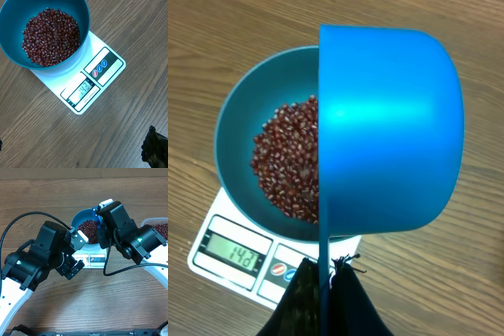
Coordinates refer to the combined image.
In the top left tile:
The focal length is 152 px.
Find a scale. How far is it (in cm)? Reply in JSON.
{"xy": [88, 76], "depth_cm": 32.1}
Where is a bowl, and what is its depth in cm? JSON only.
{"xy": [9, 32], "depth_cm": 29.5}
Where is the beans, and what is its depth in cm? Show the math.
Location: (51, 37)
Opposite edges: (26, 54), (75, 20)
Apparent size = √((75 − 26)² + (54 − 20)²) = 60 px
Actual size ≈ 12.4 cm
Distance = focal length × actual size ÷ apparent size = 152 × 12.4 ÷ 60 = 31.4 cm
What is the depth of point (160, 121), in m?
0.307
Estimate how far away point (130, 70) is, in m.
0.330
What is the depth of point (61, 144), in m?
0.326
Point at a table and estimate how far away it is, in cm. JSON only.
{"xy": [167, 46], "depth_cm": 32.6}
